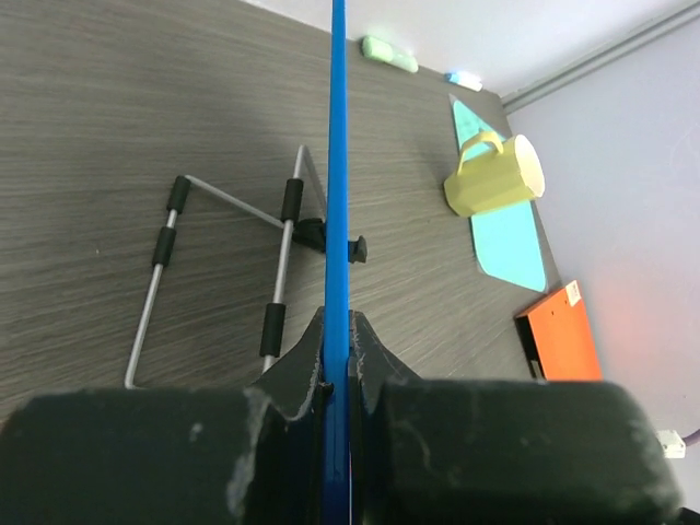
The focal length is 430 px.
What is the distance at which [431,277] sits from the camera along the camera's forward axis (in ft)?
1.713

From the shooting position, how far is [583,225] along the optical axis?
2.839ft

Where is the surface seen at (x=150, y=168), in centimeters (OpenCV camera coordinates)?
(-14.0, -6.7, 29.8)

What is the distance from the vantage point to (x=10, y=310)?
8.68 inches

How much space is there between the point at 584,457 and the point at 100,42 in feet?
1.210

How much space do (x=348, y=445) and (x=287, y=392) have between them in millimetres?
24

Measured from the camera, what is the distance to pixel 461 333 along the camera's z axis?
0.536 metres

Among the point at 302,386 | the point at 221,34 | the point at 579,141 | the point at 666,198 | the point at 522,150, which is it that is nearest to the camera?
the point at 302,386

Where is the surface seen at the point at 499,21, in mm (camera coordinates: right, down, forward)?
(200, -328, 573)

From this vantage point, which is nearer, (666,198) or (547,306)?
(547,306)

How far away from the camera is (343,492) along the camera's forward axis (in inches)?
3.48

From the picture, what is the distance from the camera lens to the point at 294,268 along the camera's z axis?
36.8cm

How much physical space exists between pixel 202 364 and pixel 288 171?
0.631 ft

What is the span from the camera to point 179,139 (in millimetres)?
322

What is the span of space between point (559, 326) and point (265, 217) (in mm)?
601

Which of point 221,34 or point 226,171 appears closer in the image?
point 226,171

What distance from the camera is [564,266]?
0.900 metres
